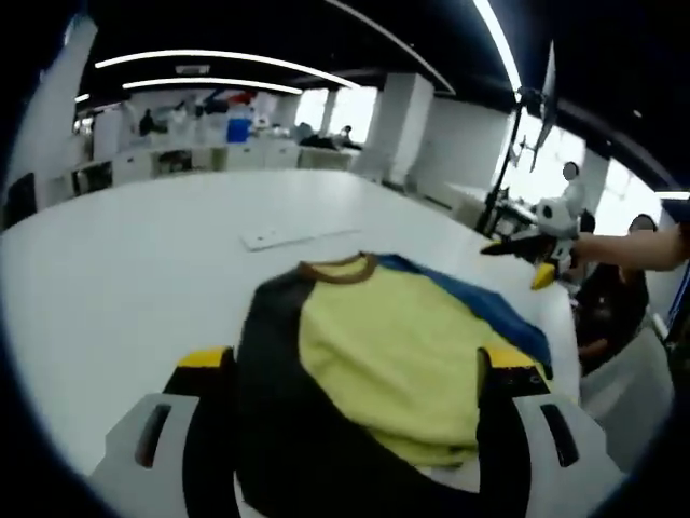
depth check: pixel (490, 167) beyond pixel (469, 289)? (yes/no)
yes
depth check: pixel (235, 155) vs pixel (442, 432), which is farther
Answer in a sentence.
The farther one is pixel (235, 155).
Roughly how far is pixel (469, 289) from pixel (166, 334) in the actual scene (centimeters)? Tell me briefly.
Best guess: 45 cm.
